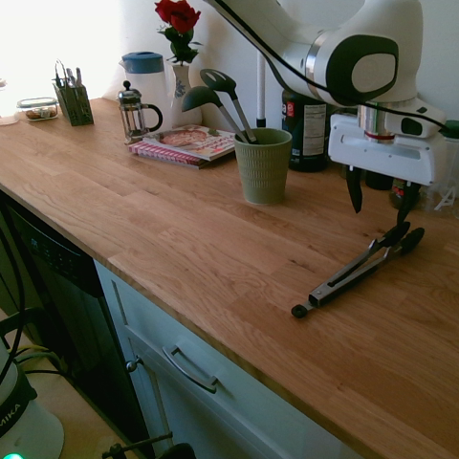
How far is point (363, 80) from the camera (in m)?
0.475
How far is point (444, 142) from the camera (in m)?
0.555
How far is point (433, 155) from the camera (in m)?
0.541
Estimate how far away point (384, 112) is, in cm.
54.5
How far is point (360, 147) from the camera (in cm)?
62.7
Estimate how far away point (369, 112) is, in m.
0.556
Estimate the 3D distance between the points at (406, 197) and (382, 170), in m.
0.059
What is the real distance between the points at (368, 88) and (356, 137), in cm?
14.6
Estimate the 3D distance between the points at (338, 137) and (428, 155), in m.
0.164
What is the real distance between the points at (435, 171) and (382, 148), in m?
0.091
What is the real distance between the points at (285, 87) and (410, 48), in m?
0.184
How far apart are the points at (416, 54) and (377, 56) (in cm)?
8.3
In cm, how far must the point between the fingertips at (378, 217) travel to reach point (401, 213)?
5.7
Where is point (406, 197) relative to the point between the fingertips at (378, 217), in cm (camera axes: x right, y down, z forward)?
2.8, -3.1, -7.3
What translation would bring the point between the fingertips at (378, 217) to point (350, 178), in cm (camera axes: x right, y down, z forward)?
-5.3, -7.0, -1.1
